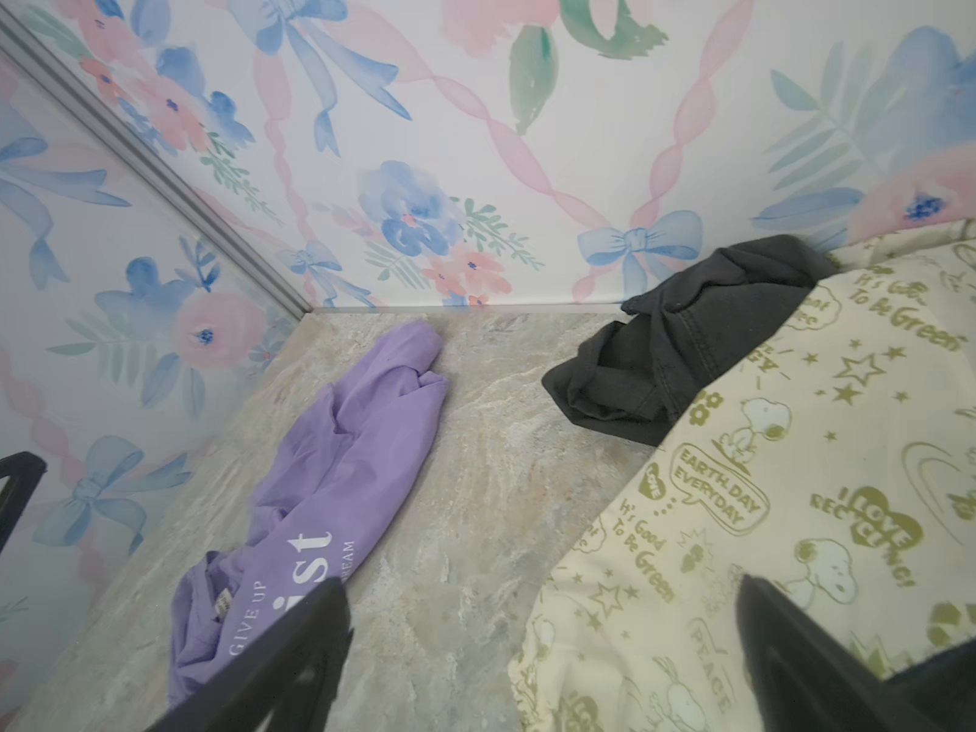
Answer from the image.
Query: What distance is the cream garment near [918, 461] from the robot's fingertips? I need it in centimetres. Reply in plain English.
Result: The cream garment near [918, 461] lies roughly 24.8 cm from the fingertips.
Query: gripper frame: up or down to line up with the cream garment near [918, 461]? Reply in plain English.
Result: In the end effector's frame, the vertical direction toward the cream garment near [918, 461] is down.
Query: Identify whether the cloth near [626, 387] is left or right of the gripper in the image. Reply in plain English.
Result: Horizontally, the cloth near [626, 387] is offset from the gripper to the right.
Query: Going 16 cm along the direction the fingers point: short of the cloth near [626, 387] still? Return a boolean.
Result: true
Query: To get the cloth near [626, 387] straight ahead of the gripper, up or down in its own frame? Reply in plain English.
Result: In the gripper's frame, the vertical direction toward the cloth near [626, 387] is down.
